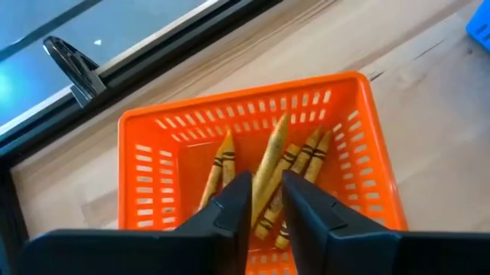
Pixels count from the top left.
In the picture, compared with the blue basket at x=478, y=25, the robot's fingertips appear lower.
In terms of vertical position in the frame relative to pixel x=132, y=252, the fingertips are further up.
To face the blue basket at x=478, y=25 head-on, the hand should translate 16 centimeters to the right and 7 centimeters up.
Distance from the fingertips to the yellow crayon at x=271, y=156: 5 centimeters.
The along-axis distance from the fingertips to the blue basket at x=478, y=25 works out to 10 centimeters.
